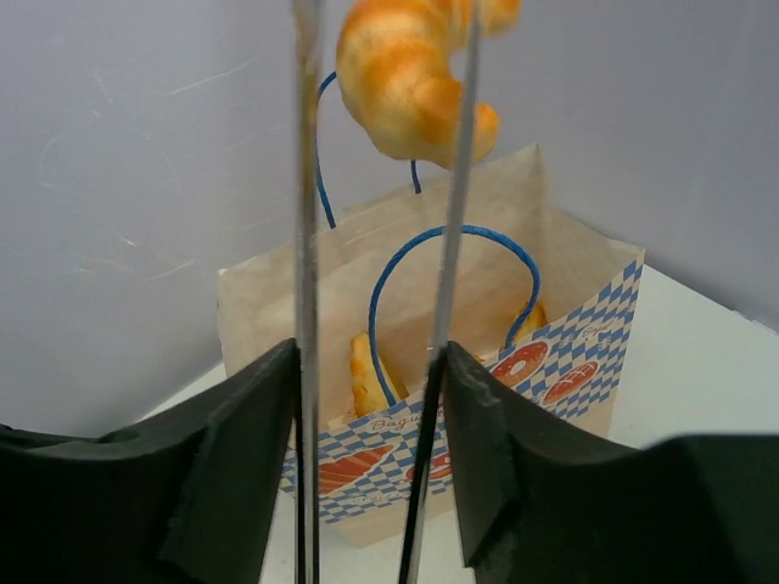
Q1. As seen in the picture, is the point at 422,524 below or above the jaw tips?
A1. below

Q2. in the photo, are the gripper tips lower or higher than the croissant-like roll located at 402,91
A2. lower

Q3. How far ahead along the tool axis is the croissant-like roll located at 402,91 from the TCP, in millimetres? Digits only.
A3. 92

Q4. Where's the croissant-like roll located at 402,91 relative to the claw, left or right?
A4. right

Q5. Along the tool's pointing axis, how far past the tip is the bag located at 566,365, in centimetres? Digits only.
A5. 9.2

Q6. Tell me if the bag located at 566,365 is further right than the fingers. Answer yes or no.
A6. yes

